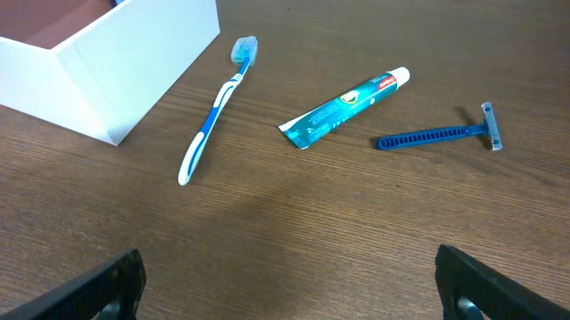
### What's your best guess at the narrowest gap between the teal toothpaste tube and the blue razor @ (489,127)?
30 mm.

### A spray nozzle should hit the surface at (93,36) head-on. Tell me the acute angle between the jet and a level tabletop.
1°.

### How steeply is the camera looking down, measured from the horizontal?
55°.

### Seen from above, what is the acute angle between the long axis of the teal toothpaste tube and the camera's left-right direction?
30°.

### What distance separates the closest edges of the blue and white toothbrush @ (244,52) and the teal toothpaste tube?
53 mm.

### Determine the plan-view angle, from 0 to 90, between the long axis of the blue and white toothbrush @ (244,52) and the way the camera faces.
5°.

